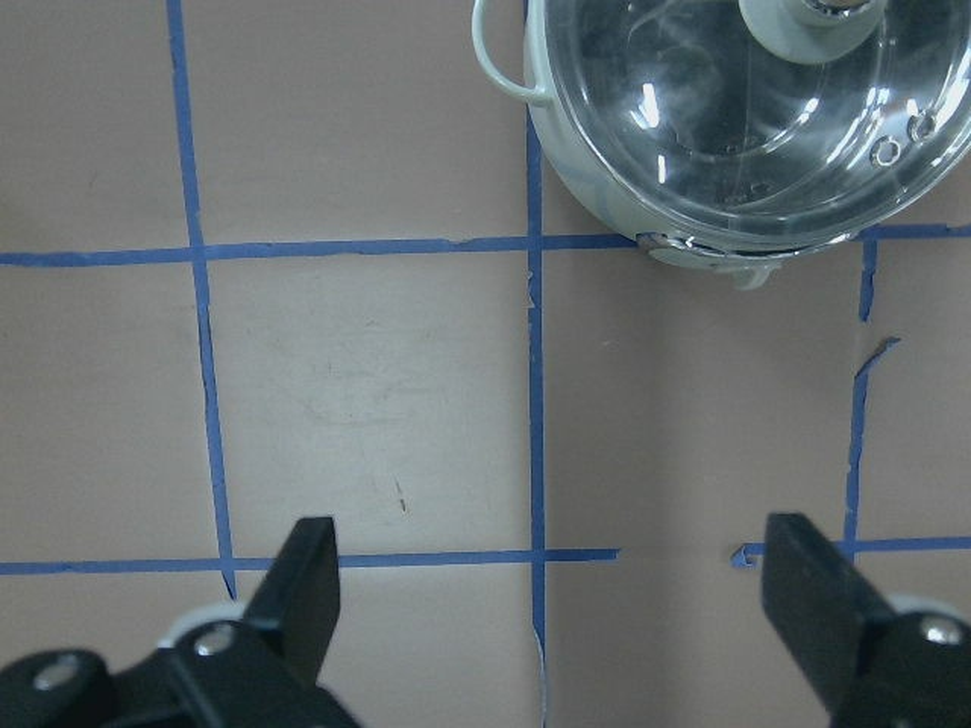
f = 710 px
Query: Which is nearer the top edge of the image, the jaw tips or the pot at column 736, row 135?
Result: the pot at column 736, row 135
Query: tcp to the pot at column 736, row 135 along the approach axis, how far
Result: 32.0 cm
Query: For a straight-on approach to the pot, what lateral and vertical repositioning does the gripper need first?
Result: right 13.1 cm, up 11.8 cm
